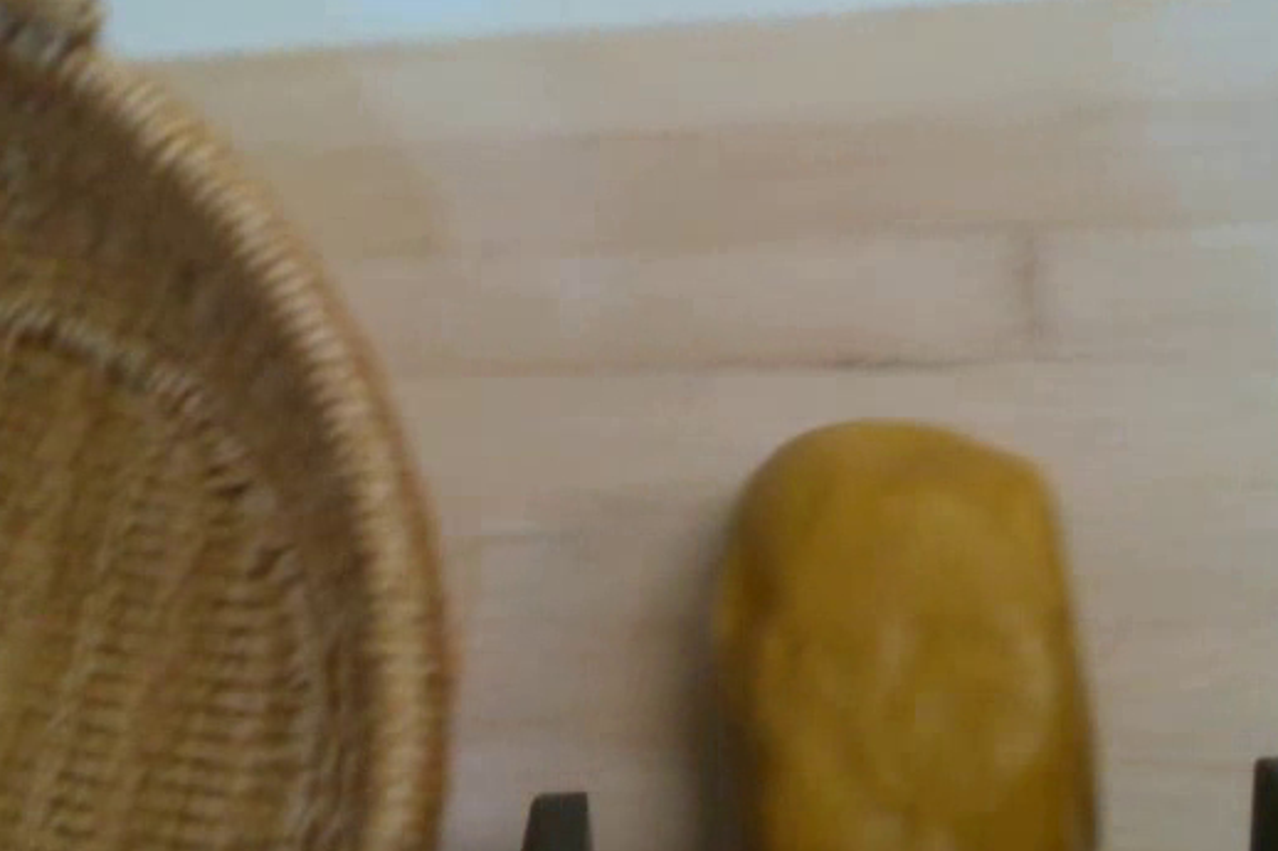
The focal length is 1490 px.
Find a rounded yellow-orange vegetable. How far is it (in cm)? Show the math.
Pixel: (906, 706)
Edges: (736, 741), (1086, 681)
Span in the image = √((1086 − 736)² + (741 − 681)²) = 355 px
Physical span ≈ 5.2 cm
Depth = focal length × physical span ÷ span in the image = 1490 × 5.2 ÷ 355 = 21.8 cm
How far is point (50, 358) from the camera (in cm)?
29.3
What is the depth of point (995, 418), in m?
0.266
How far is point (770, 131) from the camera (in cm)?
27.9
